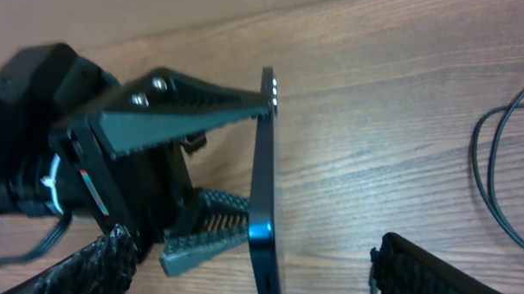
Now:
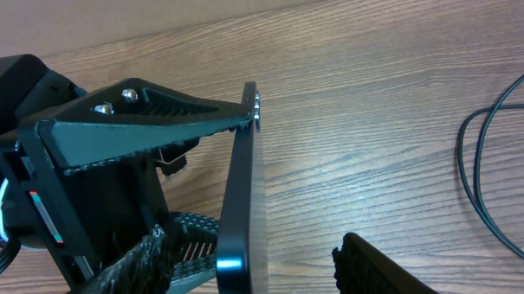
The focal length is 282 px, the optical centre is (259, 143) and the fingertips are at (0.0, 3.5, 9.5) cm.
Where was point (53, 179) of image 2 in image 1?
[101, 162]
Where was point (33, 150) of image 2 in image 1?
[83, 138]
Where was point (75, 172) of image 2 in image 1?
[120, 157]
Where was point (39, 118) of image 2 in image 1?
[88, 110]
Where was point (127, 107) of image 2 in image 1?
[159, 97]
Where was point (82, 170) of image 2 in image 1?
[125, 155]
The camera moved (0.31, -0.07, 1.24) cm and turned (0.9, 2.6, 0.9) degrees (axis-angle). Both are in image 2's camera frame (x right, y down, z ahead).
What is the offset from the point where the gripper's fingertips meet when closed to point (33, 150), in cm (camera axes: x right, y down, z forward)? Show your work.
Same point in image 1: (83, 138)
Lens distortion: small
Corrected for the turn = (83, 138) rotated by (-0.9, -2.6, -0.9) degrees = (65, 145)
Disparity in x = 65 − 33 = 32 px
Pixels from centre = 65 − 259 = -194 px
Depth = (focal length × move right − pixels from centre × move ahead) / disparity = (282 × 0.31 − (-194) × 1.24) / 32 = (87.42 − (-240.56)) / 32 = 327.98 / 32 = 10.2 cm
Right of the camera = (x − centre x) × depth / focal length = (33 − 259) × 10.2 / 282 = -8.2 cm
Down from the camera = (y − centre y) × depth / focal length = (150 − 143) × 10.2 / 282 = 0.3 cm
Offset = (right, down, depth) − fingertips = (-8.2, 0.3, 10.2) − (0.0, 3.5, 9.5) = (-8.2, -3.2, 0.7) cm
If I closed now, would that point be between the fingertips? no
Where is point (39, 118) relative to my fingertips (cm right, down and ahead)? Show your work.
Same point in image 1: (88, 110)
Lens distortion: small
Corrected for the turn = (88, 110) rotated by (-0.9, -2.6, -0.9) degrees = (70, 116)
Disparity in x = 70 − 39 = 31 px
Pixels from centre = 70 − 259 = -189 px
Depth = (focal length × move right − pixels from centre × move ahead) / disparity = (282 × 0.31 − (-189) × 1.24) / 31 = (87.42 − (-234.36)) / 31 = 321.78 / 31 = 10.4 cm
Right of the camera = (x − centre x) × depth / focal length = (39 − 259) × 10.4 / 282 = -8.1 cm
Down from the camera = (y − centre y) × depth / focal length = (118 − 143) × 10.4 / 282 = -0.9 cm
Offset = (right, down, depth) − fingertips = (-8.1, -0.9, 10.4) − (0.0, 3.5, 9.5) = (-8.1, -4.4, 0.9) cm
If I closed now, would that point be between the fingertips? no
